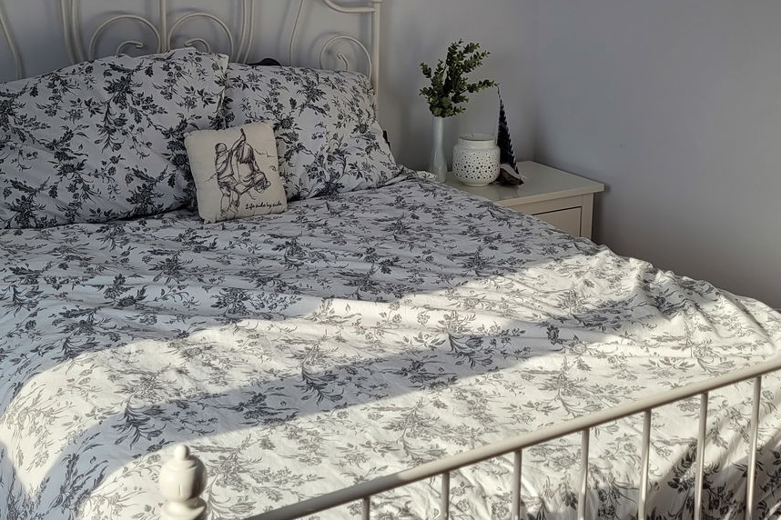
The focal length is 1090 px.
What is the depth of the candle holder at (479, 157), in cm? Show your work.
Edge pixels: (476, 133), (476, 186)
Actual span ≈ 17.0 cm
Span in pixels = 186 - 133 = 53 px
Depth = focal length * actual span / span in pixels = 1090 * 17.0 / 53 = 349.6 cm
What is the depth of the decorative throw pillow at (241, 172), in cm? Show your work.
Edge pixels: (228, 127), (245, 217)
Actual span ≈ 23.0 cm
Span in pixels = sqrt((245 - 228)^2 + (217 - 127)^2) = 92 px
Depth = focal length * actual span / span in pixels = 1090 * 23.0 / 92 = 272.5 cm
